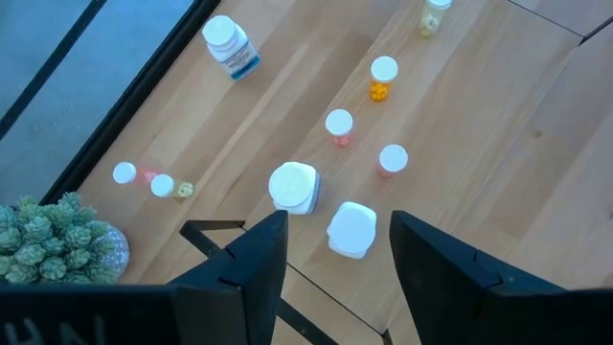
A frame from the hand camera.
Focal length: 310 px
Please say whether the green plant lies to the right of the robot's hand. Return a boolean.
False
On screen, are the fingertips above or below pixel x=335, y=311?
Above
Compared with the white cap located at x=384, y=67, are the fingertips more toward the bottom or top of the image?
Bottom
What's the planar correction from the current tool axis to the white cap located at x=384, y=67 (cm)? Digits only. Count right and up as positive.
(6.5, 5.1)
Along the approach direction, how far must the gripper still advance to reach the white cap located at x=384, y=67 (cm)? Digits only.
23.3
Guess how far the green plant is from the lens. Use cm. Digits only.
31.7
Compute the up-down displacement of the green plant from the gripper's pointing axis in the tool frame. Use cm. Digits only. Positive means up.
-12.4
